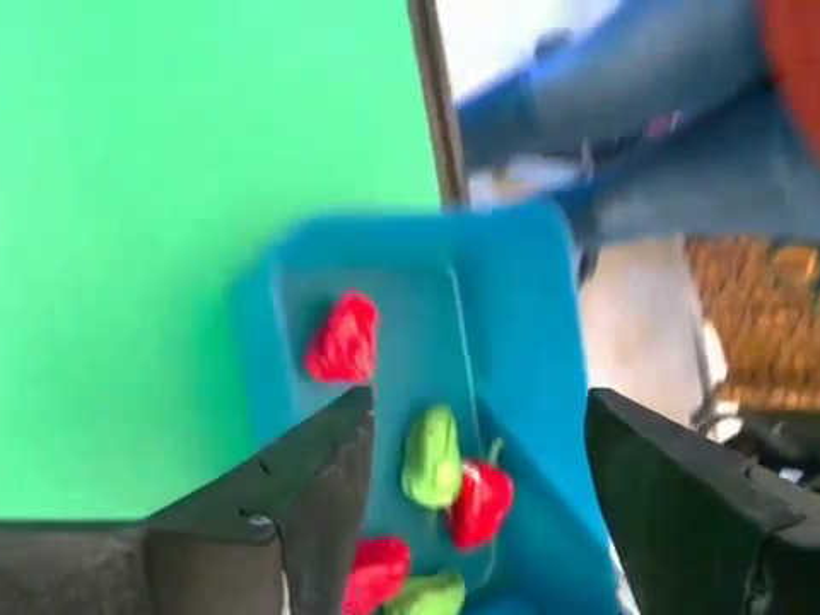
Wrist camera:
From this vantage point, how far off is the blue basket at x=429, y=359?
=> About 26cm.
